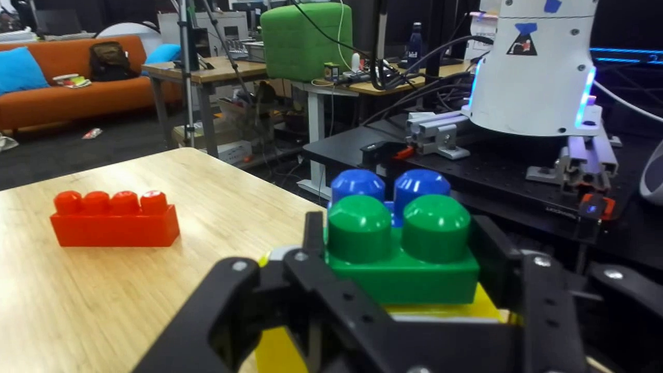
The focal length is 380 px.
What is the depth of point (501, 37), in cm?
50.4
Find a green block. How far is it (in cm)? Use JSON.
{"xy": [411, 263], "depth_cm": 14.7}
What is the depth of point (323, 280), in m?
0.105
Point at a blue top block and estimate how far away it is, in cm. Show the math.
Position in the image: (420, 183)
Opposite edges: (394, 201), (441, 176)
Span in the image = sqrt((441 - 394)^2 + (201 - 176)^2) = 53 px
Actual span: about 2.5 cm
Depth = focal length * actual span / span in the image = 380 * 2.5 / 53 = 17.9 cm
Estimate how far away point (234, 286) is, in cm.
10.3
